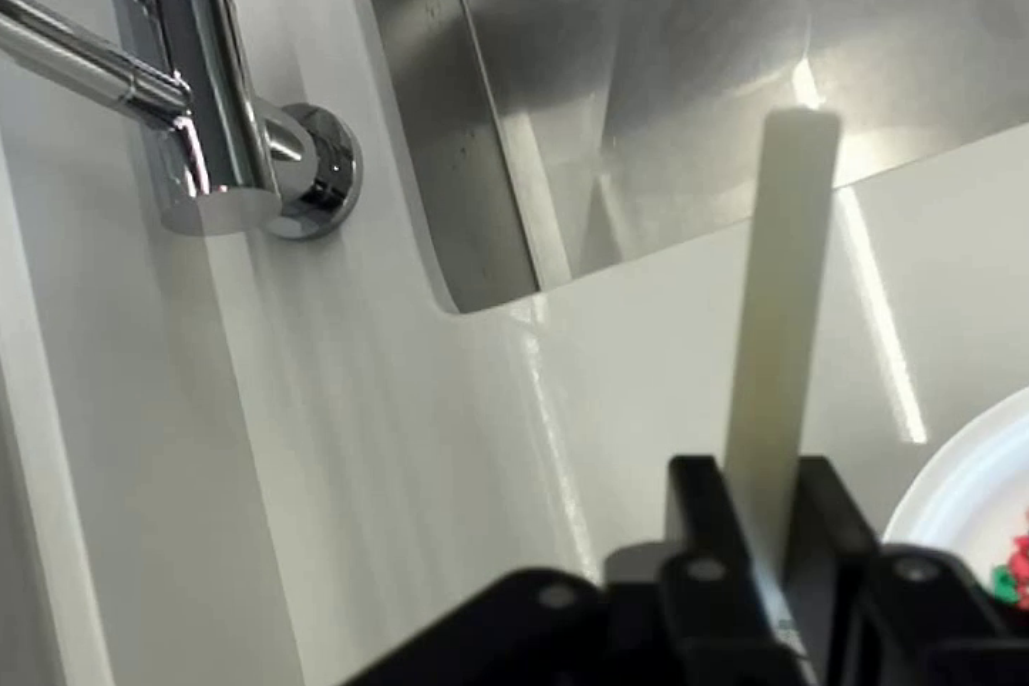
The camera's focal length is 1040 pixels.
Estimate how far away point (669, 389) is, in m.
0.38
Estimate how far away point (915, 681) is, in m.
0.11
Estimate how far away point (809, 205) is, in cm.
14.7
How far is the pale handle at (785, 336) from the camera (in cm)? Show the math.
Real span ≈ 1.1 cm
Opposite edges: (736, 330), (815, 341)
Span in the image = √((815 - 736)² + (341 - 330)²) = 80 px
Distance = focal length · real span / span in the image = 1040 · 1.1 / 80 = 14.3 cm
